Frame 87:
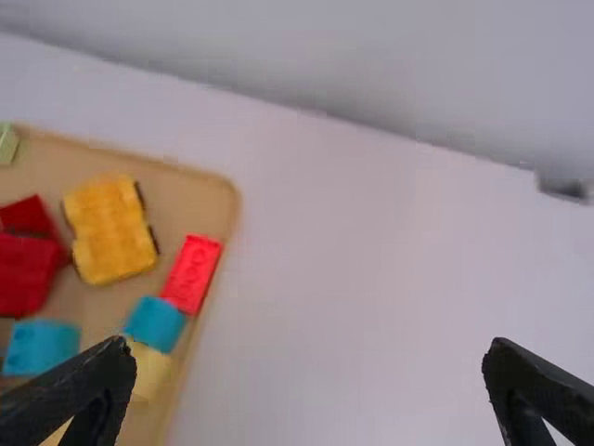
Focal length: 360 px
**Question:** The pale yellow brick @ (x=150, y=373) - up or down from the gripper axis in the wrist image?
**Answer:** down

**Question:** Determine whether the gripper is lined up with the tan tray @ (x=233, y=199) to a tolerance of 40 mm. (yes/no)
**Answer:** no

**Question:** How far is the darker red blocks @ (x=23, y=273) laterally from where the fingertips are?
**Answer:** left by 212 mm

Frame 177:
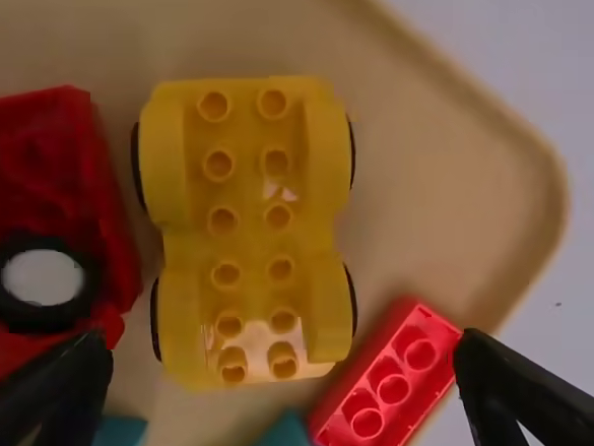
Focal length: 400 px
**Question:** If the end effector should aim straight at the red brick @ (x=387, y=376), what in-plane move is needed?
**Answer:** right by 40 mm / down by 46 mm

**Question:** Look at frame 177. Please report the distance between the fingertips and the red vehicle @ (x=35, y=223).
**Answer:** 76 mm

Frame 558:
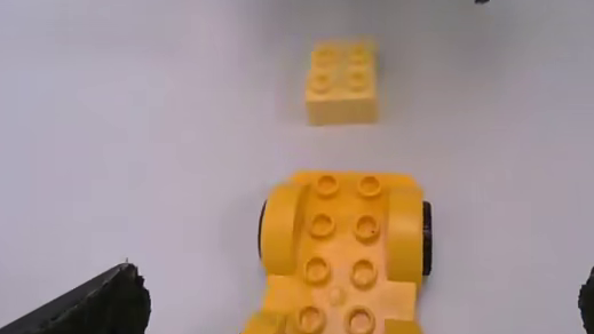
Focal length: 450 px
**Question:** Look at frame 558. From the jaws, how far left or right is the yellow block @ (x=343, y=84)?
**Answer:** left by 7 mm

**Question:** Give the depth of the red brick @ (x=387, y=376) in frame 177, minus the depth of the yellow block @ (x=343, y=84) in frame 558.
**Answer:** -58 mm

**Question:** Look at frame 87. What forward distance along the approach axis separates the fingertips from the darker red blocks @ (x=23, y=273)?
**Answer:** 157 mm

